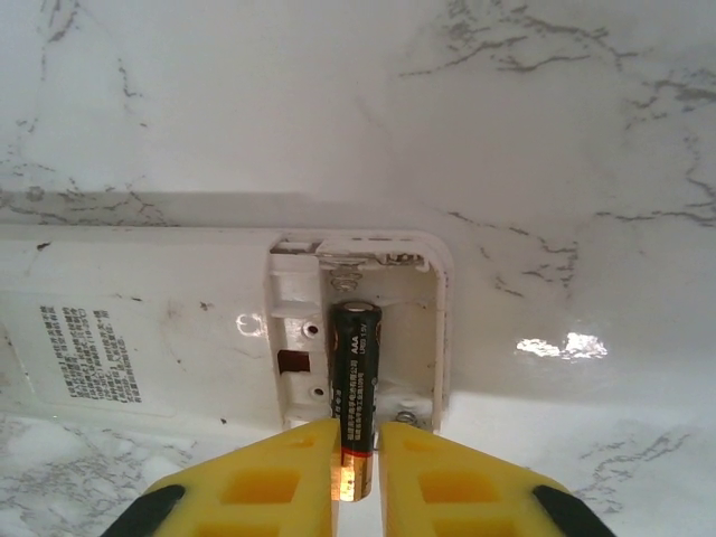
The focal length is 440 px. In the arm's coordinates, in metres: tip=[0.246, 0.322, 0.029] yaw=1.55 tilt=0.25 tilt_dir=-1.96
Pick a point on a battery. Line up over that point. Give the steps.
Battery: at (355, 369)
Spot straight below the gripper: (363, 433)
Gap right in the image ≈ -0.002 m
Gap up in the image ≈ 0.015 m
Image right, in the arm's axes = (cos(yaw), sin(yaw)) = (cos(1.55), sin(1.55)) = (0.021, 1.000)
Image up, in the arm's axes = (-sin(yaw), cos(yaw)) = (-1.000, 0.021)
Move = gap right × image right + gap up × image up = -0.002 × (0.021, 1.000) + 0.015 × (-1.000, 0.021) = (-0.015, -0.002) m
New position = tip + move = (0.246, 0.322) + (-0.015, -0.002) = (0.231, 0.320) m
Distance to move = √((-0.015)² + (-0.002)²) = 0.015 m
Lined up before moving (within 0.02 m)? 0.015 < 0.02, so yes
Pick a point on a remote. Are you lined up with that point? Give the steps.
Remote: at (168, 336)
Spot straight below the gripper: (363, 433)
Gap right in the image ≈ -0.043 m
Gap up in the image ≈ 0.019 m
Image right, in the arm's axes = (cos(yaw), sin(yaw)) = (cos(1.55), sin(1.55)) = (0.021, 1.000)
Image up, in the arm's axes = (-sin(yaw), cos(yaw)) = (-1.000, 0.021)
Move = gap right × image right + gap up × image up = -0.043 × (0.021, 1.000) + 0.019 × (-1.000, 0.021) = (-0.020, -0.043) m
New position = tip + move = (0.246, 0.322) + (-0.020, -0.043) = (0.226, 0.279) m
Distance to move = √((-0.020)² + (-0.043)²) = 0.047 m
Lined up (within 0.02 m)? 0.047 ≥ 0.02, so no
